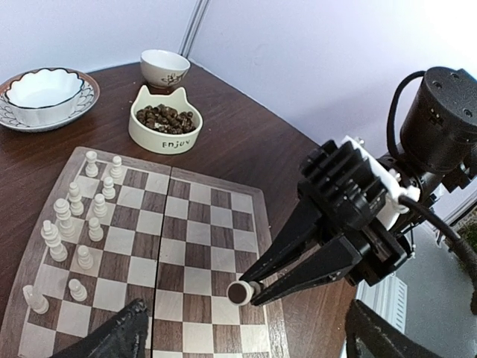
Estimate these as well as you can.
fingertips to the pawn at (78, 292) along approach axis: 55 mm
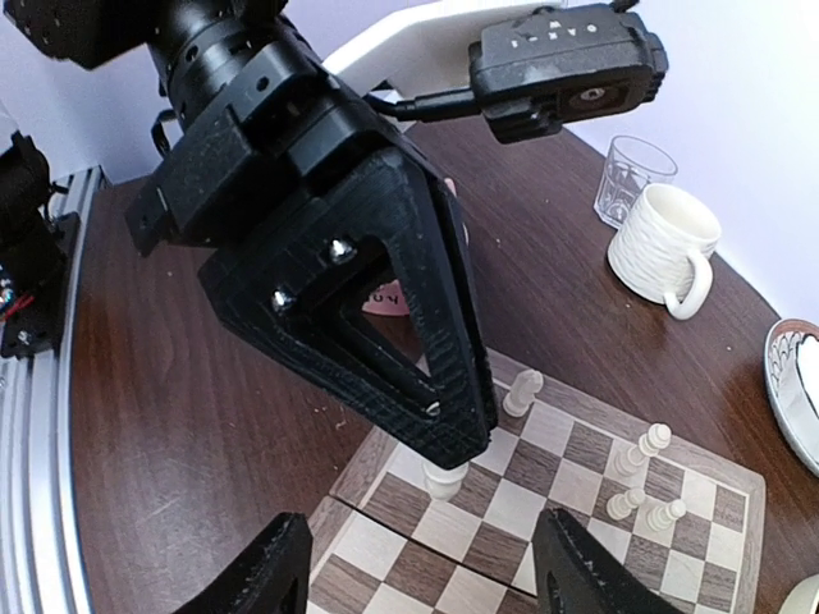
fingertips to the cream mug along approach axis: 280 mm
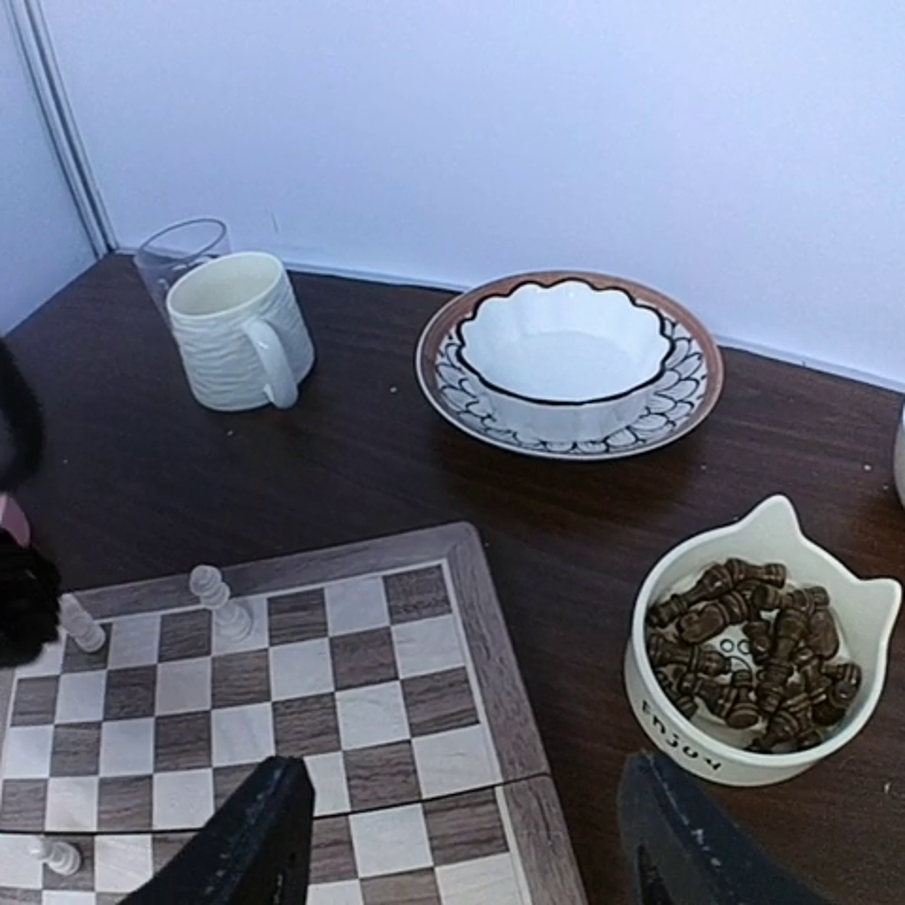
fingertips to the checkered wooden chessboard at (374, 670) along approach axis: 155 mm
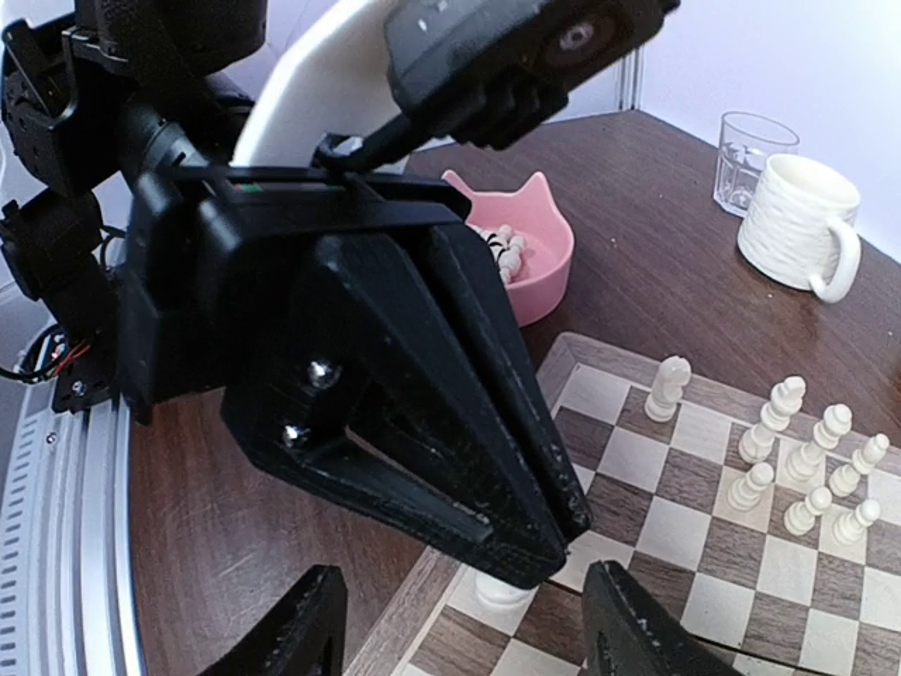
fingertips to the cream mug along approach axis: 248 mm
